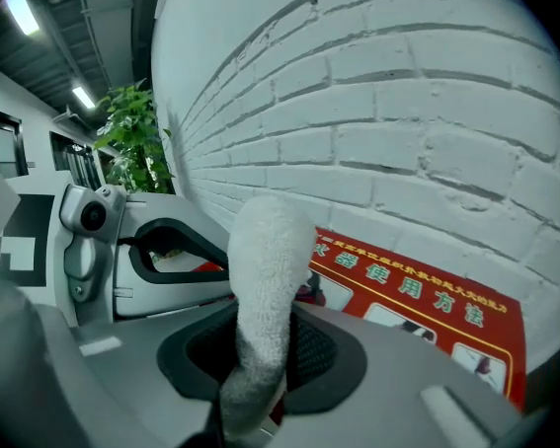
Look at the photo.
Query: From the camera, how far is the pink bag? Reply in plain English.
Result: I can't spot any pink bag.
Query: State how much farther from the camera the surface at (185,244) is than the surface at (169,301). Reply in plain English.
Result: Compared with the surface at (169,301), the surface at (185,244) is farther from the lens by 2.9 cm.
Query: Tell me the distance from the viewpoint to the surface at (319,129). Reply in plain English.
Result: From the viewpoint of this photo, the surface at (319,129) is 22.5 cm away.
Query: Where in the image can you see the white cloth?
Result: (267,267)
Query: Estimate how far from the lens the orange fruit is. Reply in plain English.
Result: I can't tell, because I don't see any orange fruit.
